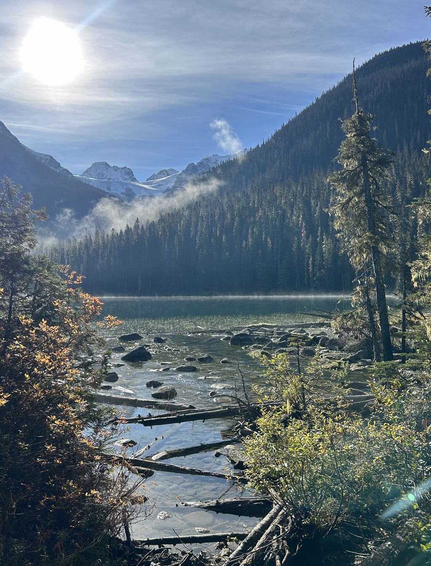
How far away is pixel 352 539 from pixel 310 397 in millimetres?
6145

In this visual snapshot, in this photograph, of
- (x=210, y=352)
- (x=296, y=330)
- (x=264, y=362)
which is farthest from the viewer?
(x=296, y=330)

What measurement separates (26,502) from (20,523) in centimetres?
27

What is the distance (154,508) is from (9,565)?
13.9 ft

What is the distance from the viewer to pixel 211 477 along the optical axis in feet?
35.3

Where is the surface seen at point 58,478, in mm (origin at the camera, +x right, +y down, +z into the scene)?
(-2370, 2957, 6236)

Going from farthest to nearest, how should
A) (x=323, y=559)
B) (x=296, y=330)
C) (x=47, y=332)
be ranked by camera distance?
(x=296, y=330)
(x=47, y=332)
(x=323, y=559)

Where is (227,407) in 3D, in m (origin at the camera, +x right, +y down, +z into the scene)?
(0.45, 4.46, 14.65)

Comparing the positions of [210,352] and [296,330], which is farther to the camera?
[296,330]

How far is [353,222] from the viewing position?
21.4 m

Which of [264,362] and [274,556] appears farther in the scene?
[264,362]

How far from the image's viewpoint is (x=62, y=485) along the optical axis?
624cm

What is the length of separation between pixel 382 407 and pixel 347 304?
61813mm

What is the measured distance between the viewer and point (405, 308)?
22589 millimetres

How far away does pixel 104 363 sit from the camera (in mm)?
9673

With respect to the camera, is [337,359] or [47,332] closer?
[47,332]

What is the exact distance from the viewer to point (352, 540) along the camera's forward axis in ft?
20.1

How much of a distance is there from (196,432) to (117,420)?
5.70m

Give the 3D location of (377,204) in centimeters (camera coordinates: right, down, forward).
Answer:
(837, -406, 2091)

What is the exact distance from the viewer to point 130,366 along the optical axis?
90.1 ft

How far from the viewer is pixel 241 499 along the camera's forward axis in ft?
28.1

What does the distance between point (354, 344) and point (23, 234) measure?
2321cm

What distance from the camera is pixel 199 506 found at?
903 cm
